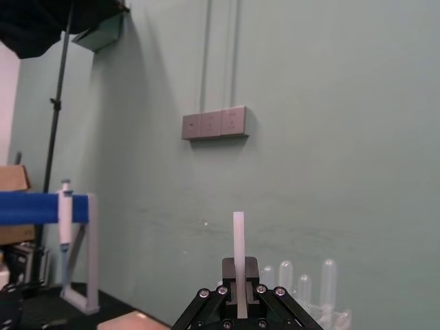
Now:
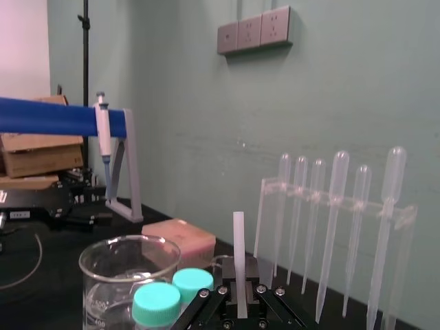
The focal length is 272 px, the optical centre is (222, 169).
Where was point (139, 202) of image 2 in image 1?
[96, 290]
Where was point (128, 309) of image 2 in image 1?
out of view
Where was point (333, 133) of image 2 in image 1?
[287, 216]
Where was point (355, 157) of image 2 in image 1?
[308, 239]
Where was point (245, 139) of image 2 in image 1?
[207, 219]
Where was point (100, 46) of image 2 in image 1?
[68, 120]
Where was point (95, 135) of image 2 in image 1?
[55, 222]
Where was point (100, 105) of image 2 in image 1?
[64, 192]
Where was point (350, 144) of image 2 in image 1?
[302, 227]
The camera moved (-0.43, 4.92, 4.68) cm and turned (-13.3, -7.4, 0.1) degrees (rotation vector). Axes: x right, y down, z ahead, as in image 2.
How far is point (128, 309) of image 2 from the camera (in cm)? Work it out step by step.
Same point in image 1: out of view, so can't triangulate
Estimated depth ~ 21.9 cm
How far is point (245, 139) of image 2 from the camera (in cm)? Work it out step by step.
Same point in image 1: (207, 219)
Lens distortion: small
With the camera's turn undone = (207, 219) rotated by (13.3, 7.4, -0.1) degrees = (242, 155)
Parallax in y = 155 - 139 = 16 px
Pixels from centre = 155 - 169 = -14 px
Depth = (focal length * move down - pixels from centre * move ahead) / parallax = (272 * 4.92 - (-14) * 4.68) / 16 = (1338.24 - (-65.52)) / 16 = 1403.76 / 16 = 87.7 cm
